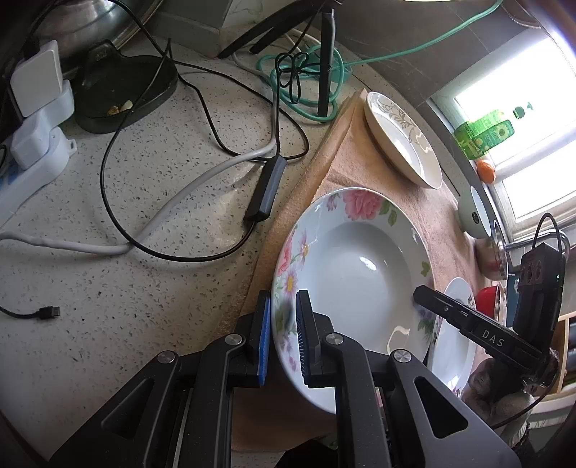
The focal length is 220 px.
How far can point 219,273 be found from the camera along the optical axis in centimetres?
16.7

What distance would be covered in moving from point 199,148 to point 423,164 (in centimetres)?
34.4

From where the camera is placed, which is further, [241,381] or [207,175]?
[207,175]

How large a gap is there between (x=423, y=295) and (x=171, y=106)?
0.321 metres

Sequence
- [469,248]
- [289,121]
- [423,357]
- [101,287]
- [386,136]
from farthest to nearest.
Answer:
[469,248]
[289,121]
[386,136]
[423,357]
[101,287]

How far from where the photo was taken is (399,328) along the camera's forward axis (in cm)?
17.5

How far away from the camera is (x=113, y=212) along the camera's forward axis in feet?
0.456

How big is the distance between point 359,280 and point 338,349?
4.43 inches

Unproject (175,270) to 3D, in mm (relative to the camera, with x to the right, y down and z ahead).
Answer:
(-82, 24, 152)

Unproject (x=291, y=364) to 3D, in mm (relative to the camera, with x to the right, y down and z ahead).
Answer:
(4, 70, 110)

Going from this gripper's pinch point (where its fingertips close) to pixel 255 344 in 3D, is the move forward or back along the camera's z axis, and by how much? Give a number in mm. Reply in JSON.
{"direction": "back", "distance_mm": 56}

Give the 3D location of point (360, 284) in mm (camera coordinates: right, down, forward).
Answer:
(64, 38, 174)

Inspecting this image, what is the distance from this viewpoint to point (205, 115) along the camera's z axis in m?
0.199

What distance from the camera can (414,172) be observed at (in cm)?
23.0

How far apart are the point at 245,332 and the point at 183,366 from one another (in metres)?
0.029

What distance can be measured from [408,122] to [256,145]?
0.298 m

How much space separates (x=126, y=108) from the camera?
0.148 meters

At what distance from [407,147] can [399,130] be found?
3.8 cm

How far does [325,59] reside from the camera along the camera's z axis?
0.196m

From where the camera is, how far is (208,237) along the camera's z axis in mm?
170

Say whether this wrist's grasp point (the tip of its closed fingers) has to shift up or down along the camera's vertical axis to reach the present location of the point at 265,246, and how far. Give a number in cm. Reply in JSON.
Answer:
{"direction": "up", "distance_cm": 3.0}

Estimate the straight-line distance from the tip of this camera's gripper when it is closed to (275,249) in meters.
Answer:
0.036

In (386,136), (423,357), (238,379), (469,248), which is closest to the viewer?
(238,379)

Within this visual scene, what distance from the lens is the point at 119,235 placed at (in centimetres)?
13.7

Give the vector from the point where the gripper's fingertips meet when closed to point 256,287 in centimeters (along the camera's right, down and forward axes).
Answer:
(-1.8, -0.4, 0.7)

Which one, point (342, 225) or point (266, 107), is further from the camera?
point (266, 107)

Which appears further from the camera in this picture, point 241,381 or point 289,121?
point 289,121
